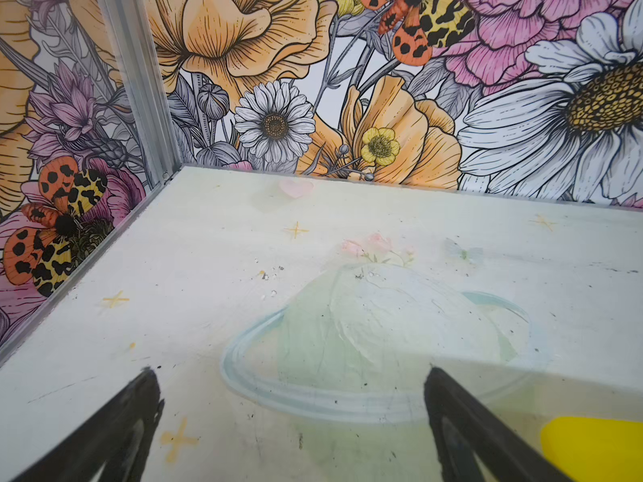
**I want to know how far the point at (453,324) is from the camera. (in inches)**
Estimated at 10.2in.

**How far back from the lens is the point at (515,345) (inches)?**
The point at (515,345) sits about 9.8in away.

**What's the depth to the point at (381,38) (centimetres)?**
The depth is 34.3cm.

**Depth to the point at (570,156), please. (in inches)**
About 16.6in from the camera.

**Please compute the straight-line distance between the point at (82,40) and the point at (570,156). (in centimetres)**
That's roughly 65.0cm.

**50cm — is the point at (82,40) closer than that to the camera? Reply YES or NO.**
YES

